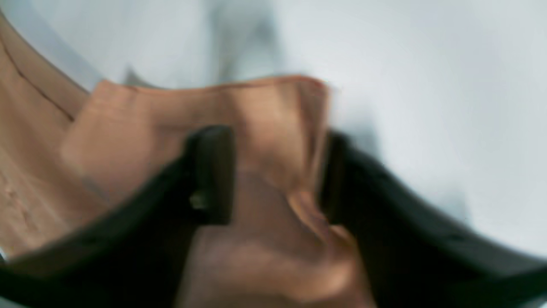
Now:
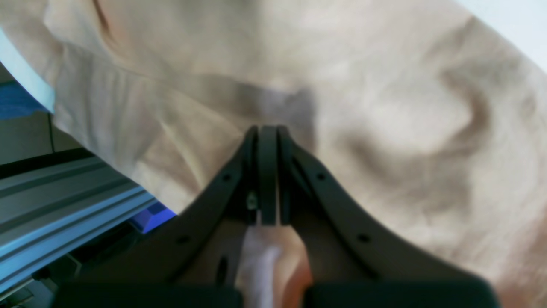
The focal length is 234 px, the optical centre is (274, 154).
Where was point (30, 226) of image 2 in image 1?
out of view
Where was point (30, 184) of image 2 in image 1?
out of view
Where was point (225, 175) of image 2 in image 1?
on the gripper
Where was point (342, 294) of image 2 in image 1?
on the gripper
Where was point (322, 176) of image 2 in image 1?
on the gripper
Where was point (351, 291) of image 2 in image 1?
on the gripper
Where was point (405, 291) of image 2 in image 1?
on the gripper
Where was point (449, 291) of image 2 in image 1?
on the gripper
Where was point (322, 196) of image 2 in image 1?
on the gripper
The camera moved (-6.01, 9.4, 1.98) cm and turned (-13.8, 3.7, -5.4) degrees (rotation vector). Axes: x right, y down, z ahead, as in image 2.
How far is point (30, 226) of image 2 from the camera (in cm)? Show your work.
Same point in image 1: out of view, so can't triangulate
Estimated depth ≈ 15.9 cm
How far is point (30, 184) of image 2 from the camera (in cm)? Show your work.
Same point in image 1: out of view, so can't triangulate
Estimated depth ≈ 18.2 cm
